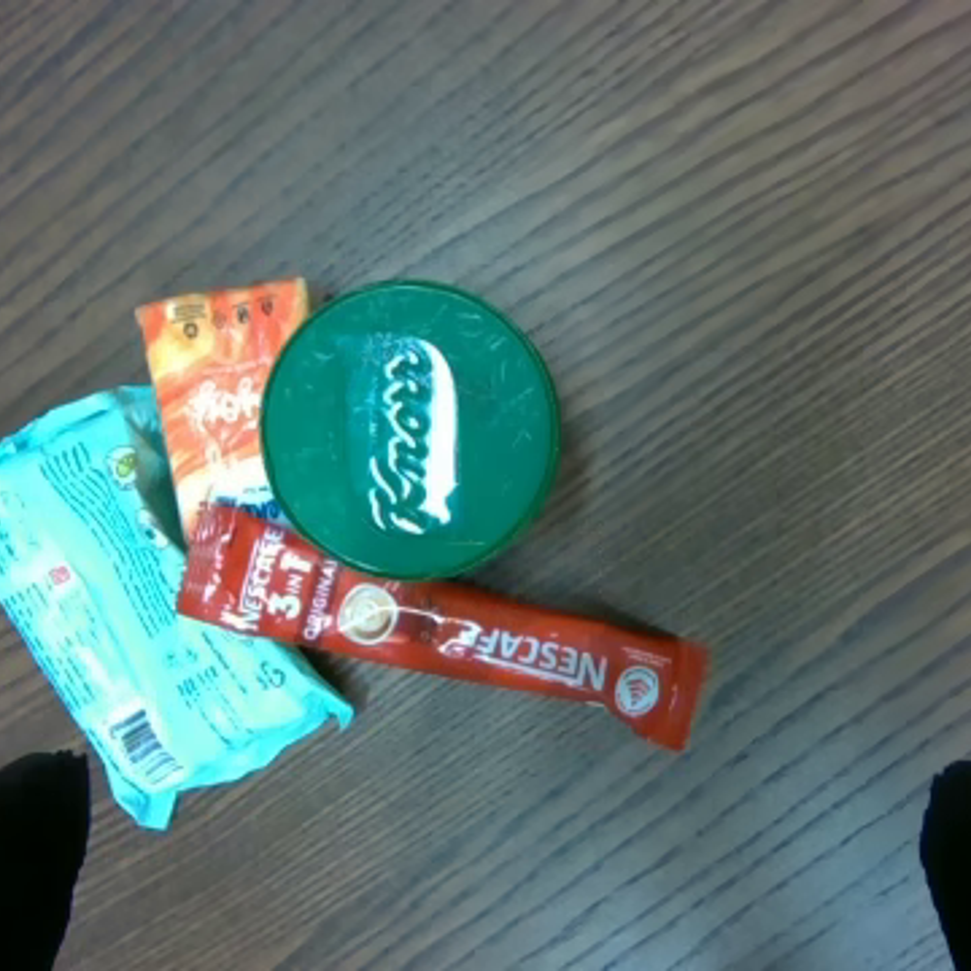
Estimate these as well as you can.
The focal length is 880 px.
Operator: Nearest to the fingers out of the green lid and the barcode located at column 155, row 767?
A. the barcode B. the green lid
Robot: B.
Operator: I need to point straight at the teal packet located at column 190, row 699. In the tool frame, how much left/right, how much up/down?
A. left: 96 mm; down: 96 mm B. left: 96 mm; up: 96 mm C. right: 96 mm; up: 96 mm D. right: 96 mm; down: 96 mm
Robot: A.
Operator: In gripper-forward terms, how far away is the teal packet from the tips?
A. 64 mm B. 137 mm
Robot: B.
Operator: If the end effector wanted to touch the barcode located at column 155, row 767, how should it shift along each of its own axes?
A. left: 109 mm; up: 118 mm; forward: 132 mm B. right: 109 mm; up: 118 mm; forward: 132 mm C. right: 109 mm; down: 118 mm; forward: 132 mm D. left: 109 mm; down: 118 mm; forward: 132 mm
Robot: D.
